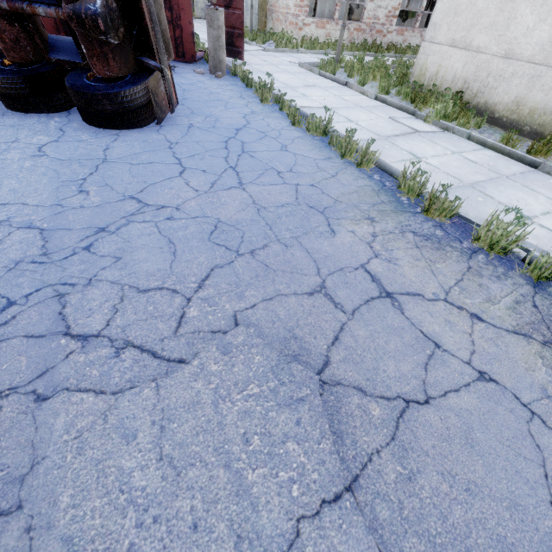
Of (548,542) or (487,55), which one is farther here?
(487,55)

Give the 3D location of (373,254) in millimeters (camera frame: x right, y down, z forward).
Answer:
(1032, -223, 2910)

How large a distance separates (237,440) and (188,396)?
1.28 ft

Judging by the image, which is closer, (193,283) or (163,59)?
(193,283)

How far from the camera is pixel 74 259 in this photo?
8.13 ft

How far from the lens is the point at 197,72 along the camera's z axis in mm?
8062

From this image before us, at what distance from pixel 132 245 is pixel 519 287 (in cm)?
385

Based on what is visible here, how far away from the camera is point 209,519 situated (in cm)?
132

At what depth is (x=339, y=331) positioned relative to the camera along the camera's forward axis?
7.19 ft

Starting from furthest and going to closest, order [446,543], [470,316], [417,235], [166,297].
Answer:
[417,235], [470,316], [166,297], [446,543]

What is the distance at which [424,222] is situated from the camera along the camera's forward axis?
3449mm

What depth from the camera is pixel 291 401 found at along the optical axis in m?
1.69

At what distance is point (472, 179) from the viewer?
14.8 ft

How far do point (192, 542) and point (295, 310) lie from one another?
149 cm

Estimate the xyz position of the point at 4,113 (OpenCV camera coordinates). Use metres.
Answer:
(-4.60, -2.75, 4.68)

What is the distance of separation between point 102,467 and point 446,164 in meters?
6.01

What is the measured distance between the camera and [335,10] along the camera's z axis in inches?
592

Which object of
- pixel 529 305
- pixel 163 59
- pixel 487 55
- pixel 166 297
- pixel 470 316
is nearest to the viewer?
pixel 166 297

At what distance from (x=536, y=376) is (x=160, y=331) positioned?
2.82 meters

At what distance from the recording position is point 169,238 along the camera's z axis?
2.79m

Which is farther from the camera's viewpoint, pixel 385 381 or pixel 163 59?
pixel 163 59

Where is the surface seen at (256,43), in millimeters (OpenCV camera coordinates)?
(-947, -11343, 13469)

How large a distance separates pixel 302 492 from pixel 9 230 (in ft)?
11.0
